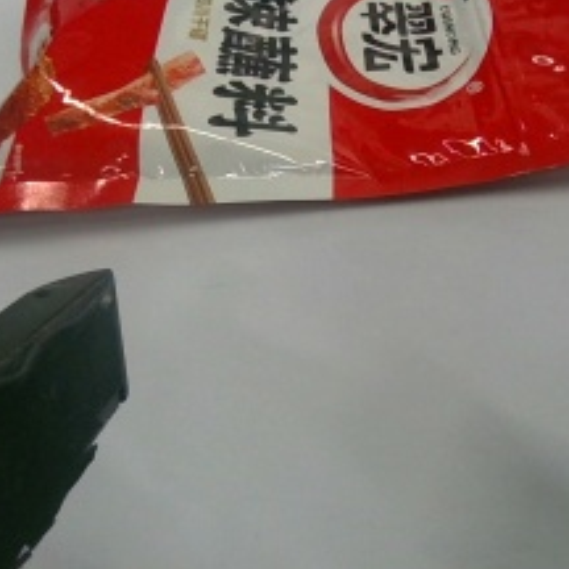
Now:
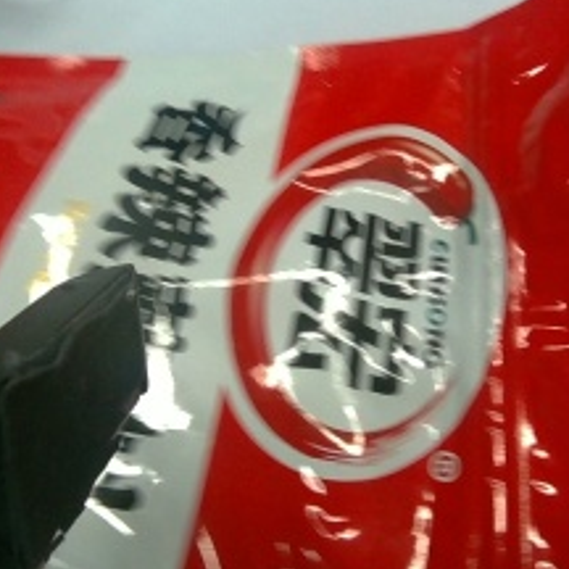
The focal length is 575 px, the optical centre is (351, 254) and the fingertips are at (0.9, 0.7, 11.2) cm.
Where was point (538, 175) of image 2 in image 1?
out of view
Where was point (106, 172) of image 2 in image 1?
out of view
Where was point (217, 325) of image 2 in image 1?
[314, 56]
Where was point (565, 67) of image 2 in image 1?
out of view
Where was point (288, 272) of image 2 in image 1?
[353, 31]
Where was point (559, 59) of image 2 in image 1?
out of view
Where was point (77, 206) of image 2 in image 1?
out of view
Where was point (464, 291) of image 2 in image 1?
[466, 21]
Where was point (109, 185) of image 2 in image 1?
out of view
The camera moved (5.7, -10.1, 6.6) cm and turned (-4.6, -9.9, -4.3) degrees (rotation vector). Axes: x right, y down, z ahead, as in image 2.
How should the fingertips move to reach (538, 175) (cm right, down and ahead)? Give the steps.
In image 1: out of view, so can't triangulate
Depth by eye ≈ 12.3 cm
Right of the camera = (x - centre x) × depth / focal length = (538 - 351) × 12.3 / 575 = 4.0 cm
Down from the camera = (y - centre y) × depth / focal length = (175 - 254) × 12.3 / 575 = -1.7 cm
Offset = (right, down, depth) - fingertips = (4.0, -1.7, 12.3) - (0.9, 0.7, 11.2) = (3.1, -2.4, 1.1) cm
Between the fingers? no
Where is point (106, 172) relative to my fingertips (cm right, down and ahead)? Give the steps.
In image 1: out of view, so can't triangulate
Depth by eye ≈ 14.7 cm
Right of the camera = (x - centre x) × depth / focal length = (106 - 351) × 14.7 / 575 = -6.3 cm
Down from the camera = (y - centre y) × depth / focal length = (172 - 254) × 14.7 / 575 = -2.1 cm
Offset = (right, down, depth) - fingertips = (-6.3, -2.1, 14.7) - (0.9, 0.7, 11.2) = (-7.2, -2.8, 3.5) cm
Between the fingers? no
